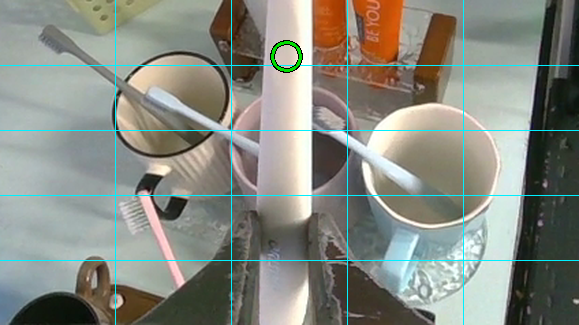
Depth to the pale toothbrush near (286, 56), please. 13.5 centimetres
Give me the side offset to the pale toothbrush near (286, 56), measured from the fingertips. left 0.1 centimetres
